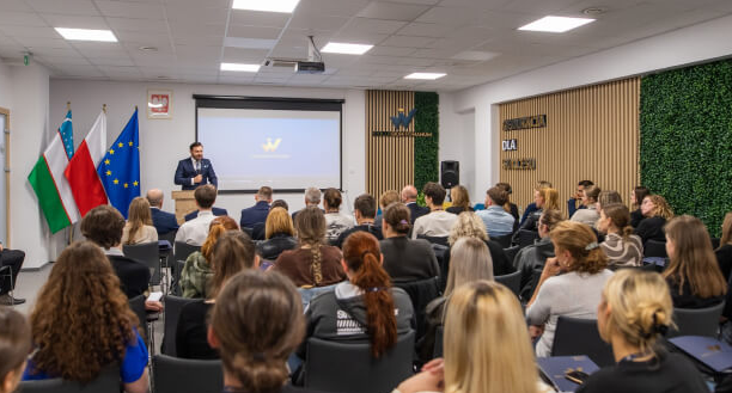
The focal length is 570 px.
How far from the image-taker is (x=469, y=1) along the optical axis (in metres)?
5.74

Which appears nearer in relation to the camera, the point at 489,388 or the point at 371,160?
the point at 489,388

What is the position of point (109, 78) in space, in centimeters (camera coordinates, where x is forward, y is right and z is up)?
(1041, -473, 219)

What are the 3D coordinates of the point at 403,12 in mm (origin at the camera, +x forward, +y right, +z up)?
(6107, 404, 1981)

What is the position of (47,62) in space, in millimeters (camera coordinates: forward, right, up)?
(8886, -5029, 2114)

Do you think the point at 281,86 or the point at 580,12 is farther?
the point at 281,86

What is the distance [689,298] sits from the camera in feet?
10.5

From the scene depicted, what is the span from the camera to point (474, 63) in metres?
9.19

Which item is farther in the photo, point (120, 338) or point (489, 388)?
point (120, 338)

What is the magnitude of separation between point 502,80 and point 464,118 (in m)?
2.12

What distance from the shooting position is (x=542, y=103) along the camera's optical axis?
10130mm

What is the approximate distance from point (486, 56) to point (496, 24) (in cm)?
194

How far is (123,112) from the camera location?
10742 millimetres

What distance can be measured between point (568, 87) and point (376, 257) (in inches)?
292

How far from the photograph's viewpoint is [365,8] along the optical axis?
19.4 feet

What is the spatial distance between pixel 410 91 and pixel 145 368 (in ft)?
35.3

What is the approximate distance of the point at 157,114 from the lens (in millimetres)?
10937

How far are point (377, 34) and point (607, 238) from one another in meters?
4.00

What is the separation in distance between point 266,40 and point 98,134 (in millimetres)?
4600

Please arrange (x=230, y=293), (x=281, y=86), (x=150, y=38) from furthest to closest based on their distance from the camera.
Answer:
(x=281, y=86) → (x=150, y=38) → (x=230, y=293)

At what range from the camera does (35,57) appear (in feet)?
27.8

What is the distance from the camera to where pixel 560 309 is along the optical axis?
9.60 ft

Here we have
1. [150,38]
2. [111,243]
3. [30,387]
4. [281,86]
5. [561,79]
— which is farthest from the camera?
[281,86]
